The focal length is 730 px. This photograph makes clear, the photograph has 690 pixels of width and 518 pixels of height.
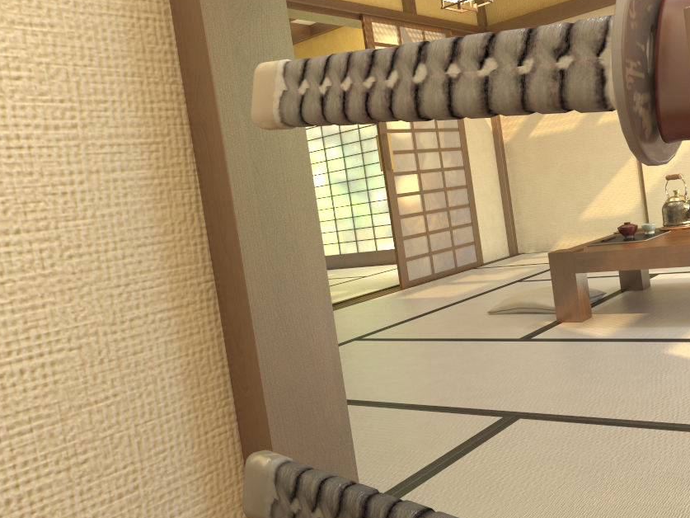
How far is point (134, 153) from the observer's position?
3.63 ft

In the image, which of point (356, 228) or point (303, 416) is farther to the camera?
point (356, 228)

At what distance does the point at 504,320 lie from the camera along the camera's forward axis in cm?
388

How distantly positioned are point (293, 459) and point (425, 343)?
2.43 metres

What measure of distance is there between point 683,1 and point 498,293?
4.76m

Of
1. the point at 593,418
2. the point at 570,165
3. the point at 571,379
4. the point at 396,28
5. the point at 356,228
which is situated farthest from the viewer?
the point at 356,228

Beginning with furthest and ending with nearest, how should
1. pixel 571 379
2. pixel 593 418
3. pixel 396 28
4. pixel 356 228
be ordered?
1. pixel 356 228
2. pixel 396 28
3. pixel 571 379
4. pixel 593 418

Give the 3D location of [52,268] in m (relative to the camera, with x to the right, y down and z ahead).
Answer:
(-0.40, 0.01, 1.00)

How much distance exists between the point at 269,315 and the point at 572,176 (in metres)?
6.49

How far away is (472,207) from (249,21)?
19.4 ft

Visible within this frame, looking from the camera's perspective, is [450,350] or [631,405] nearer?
[631,405]

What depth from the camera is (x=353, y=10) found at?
588 centimetres

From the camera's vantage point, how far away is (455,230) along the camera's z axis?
22.0 feet

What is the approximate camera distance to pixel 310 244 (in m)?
1.27

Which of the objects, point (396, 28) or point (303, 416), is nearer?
point (303, 416)

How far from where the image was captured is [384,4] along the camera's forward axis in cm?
632

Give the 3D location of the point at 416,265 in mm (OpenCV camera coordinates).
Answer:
(614, 53, 6232)

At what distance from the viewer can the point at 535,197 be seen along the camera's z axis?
24.5 ft

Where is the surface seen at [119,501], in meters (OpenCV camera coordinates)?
(-0.32, 0.34, 1.05)

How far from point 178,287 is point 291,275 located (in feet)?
0.62

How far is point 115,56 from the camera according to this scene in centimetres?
109

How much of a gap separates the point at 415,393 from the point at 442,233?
398 cm

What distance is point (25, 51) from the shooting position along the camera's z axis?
0.99 metres
